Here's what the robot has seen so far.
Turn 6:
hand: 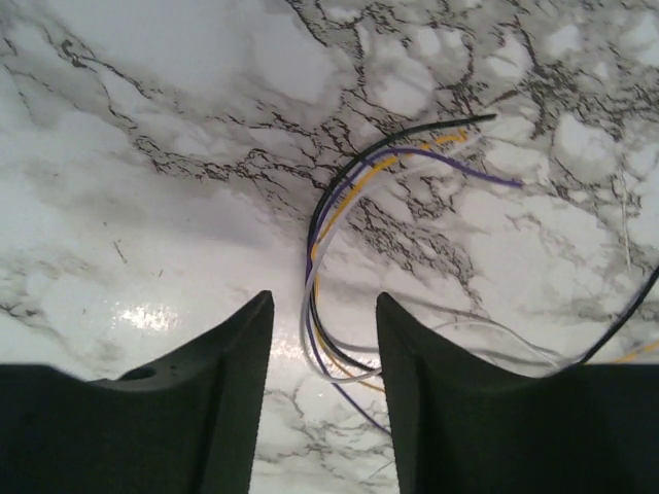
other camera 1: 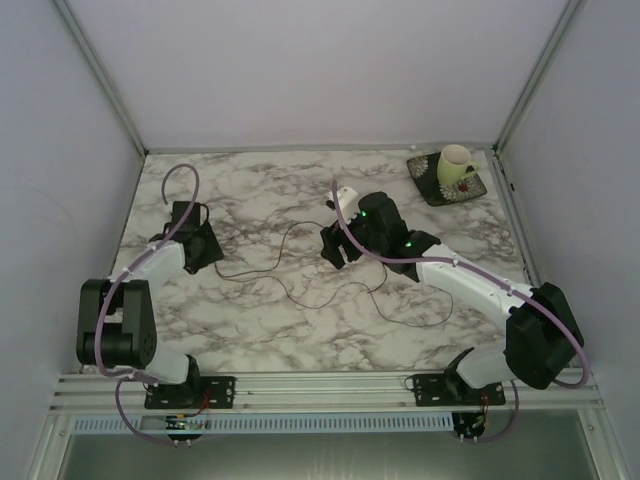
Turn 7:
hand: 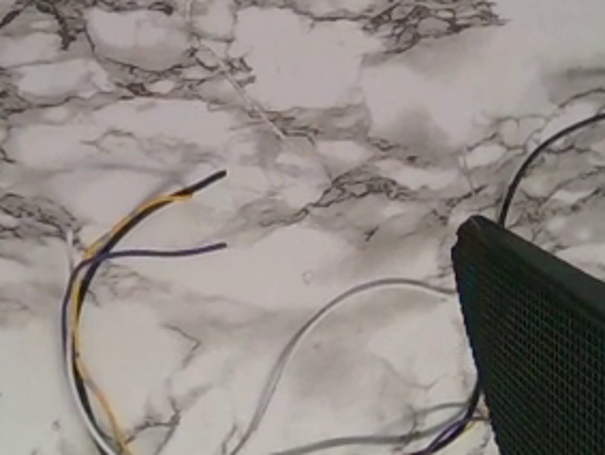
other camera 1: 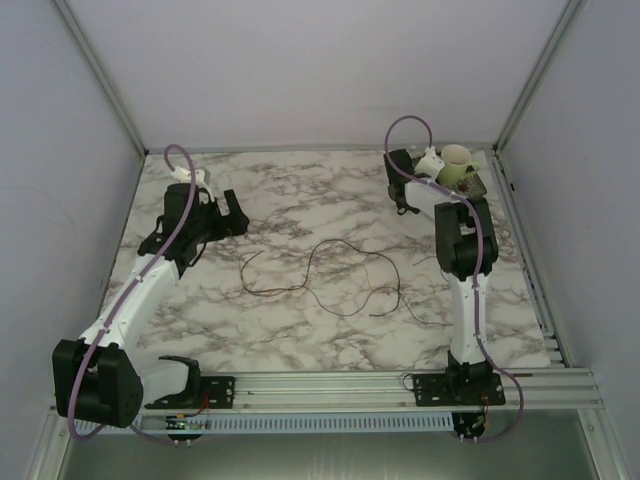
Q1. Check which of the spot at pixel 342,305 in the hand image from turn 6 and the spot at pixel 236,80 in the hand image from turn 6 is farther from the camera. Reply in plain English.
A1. Of the spot at pixel 342,305 in the hand image from turn 6 and the spot at pixel 236,80 in the hand image from turn 6, the one farther from the camera is the spot at pixel 342,305 in the hand image from turn 6.

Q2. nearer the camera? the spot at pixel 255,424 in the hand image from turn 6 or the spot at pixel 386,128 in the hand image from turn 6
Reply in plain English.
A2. The spot at pixel 255,424 in the hand image from turn 6 and the spot at pixel 386,128 in the hand image from turn 6 differ in depth, and the closer of them is the spot at pixel 255,424 in the hand image from turn 6.

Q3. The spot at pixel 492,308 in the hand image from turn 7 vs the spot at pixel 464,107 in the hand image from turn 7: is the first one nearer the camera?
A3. yes

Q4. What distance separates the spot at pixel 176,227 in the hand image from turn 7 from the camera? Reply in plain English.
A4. The estimated depth of the spot at pixel 176,227 in the hand image from turn 7 from the camera is 316 mm.

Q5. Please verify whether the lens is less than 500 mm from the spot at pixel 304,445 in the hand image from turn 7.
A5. yes

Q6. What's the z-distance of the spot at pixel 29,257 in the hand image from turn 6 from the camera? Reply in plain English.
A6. Relative to the camera, the spot at pixel 29,257 in the hand image from turn 6 sits at a depth of 152 mm.

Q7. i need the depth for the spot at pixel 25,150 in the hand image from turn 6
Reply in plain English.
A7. The image puts the spot at pixel 25,150 in the hand image from turn 6 at a depth of 140 mm.

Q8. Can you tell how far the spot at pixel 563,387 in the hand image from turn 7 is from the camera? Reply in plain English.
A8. In camera coordinates, the spot at pixel 563,387 in the hand image from turn 7 has a depth of 111 mm.

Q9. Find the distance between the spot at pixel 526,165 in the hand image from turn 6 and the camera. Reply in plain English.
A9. The distance from the camera to the spot at pixel 526,165 in the hand image from turn 6 is 175 mm.

